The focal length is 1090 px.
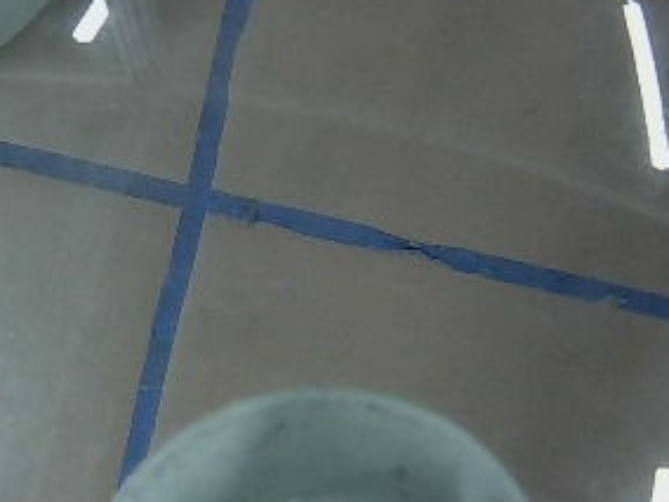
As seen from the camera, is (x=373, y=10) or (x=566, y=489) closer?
(x=373, y=10)

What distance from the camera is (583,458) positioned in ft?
1.555

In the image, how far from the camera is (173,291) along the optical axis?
453mm

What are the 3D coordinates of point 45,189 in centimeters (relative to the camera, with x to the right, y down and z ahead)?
(-11.9, -2.5, 44.0)

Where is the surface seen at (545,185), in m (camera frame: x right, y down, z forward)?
(0.086, -0.027, 0.451)

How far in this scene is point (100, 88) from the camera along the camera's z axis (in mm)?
428

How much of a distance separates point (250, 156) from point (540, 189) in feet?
0.391

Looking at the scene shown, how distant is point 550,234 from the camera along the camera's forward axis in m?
0.456

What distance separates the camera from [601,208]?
1.485 ft

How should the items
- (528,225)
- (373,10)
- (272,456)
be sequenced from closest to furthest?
(272,456) < (373,10) < (528,225)

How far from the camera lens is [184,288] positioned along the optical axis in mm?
453

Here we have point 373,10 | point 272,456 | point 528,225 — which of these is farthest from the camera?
point 528,225

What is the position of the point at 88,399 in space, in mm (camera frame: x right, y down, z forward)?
(-104, 63, 455)

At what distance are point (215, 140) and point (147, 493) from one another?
29.1 centimetres

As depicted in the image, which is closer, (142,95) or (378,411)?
(378,411)

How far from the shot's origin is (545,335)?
46.5 cm

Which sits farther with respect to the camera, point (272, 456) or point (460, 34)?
point (460, 34)

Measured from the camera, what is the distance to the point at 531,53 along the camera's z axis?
421 mm

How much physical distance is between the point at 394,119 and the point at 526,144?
54 millimetres

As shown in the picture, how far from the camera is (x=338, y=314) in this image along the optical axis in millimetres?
459

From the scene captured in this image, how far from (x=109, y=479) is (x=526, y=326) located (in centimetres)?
18.8

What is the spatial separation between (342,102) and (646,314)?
155 millimetres

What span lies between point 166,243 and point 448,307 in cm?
12.1
